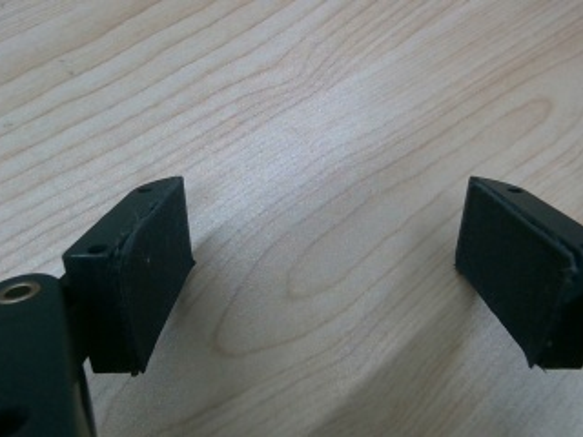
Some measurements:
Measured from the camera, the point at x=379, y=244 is 11 centimetres away.
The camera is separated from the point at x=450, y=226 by 11 centimetres.
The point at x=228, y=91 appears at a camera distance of 13 centimetres.
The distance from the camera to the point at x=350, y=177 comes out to 11 centimetres.
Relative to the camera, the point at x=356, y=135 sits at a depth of 12 centimetres.
